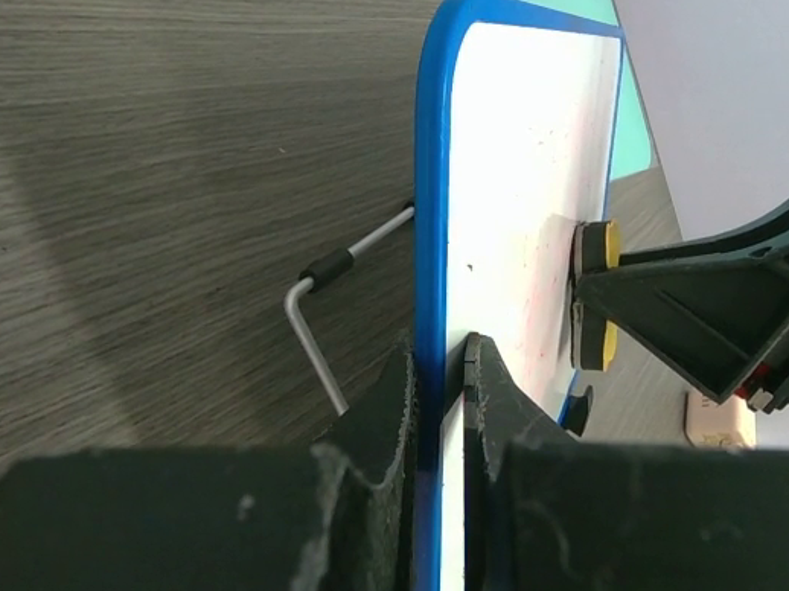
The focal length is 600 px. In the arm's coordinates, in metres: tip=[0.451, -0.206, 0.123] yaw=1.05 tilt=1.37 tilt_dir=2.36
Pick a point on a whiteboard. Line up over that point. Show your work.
Whiteboard: at (517, 78)
Spot straight below the gripper: (213, 392)
Gap right in the image ≈ -0.009 m (as if seen from straight overhead; perspective puts the point's pixel right of the landing spot)
Gap up in the image ≈ 0.062 m
Image right, in the arm's axes = (cos(yaw), sin(yaw)) = (cos(1.05), sin(1.05)) = (0.498, 0.867)
Image up, in the arm's axes = (-sin(yaw), cos(yaw)) = (-0.867, 0.498)
Move = gap right * image right + gap up * image up = -0.009 * (0.498, 0.867) + 0.062 * (-0.867, 0.498) = (-0.058, 0.023) m
New position = tip + move = (0.451, -0.206) + (-0.058, 0.023) = (0.393, -0.183) m
Distance to move = sqrt((-0.058)^2 + 0.023^2) = 0.062 m
Lined up already (within 0.02 m)? 0.062 >= 0.02, so no
